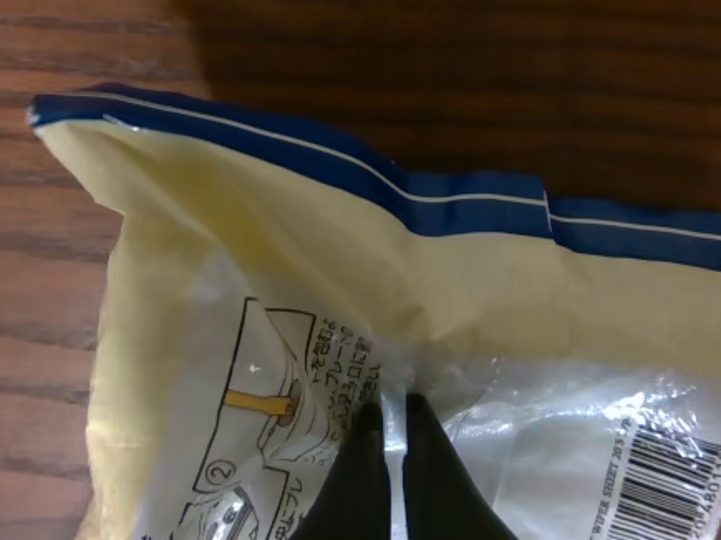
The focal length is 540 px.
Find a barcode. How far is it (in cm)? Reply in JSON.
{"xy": [677, 464], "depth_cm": 10.1}
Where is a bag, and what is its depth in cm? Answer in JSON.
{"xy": [335, 282], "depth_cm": 9.0}
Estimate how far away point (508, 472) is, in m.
0.10
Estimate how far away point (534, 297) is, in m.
0.10
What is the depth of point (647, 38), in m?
0.10
